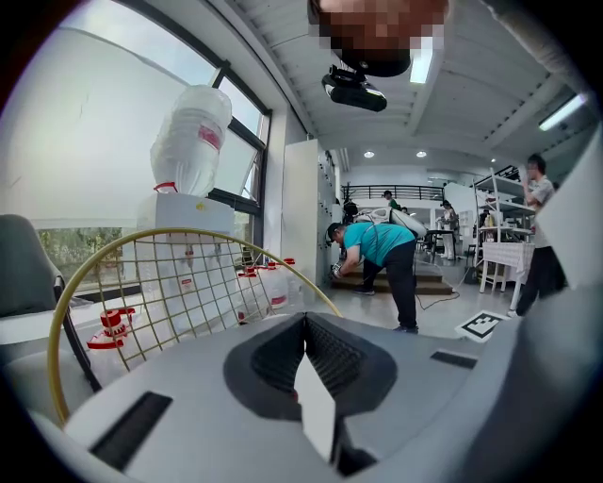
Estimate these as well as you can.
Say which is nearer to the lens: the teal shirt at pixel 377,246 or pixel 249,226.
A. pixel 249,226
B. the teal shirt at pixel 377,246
B.
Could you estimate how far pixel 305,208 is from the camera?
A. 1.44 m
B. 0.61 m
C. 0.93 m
A.
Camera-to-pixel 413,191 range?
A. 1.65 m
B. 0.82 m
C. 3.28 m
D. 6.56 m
D.
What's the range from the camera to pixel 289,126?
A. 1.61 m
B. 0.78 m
A.
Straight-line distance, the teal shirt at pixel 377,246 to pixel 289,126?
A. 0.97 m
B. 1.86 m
B.
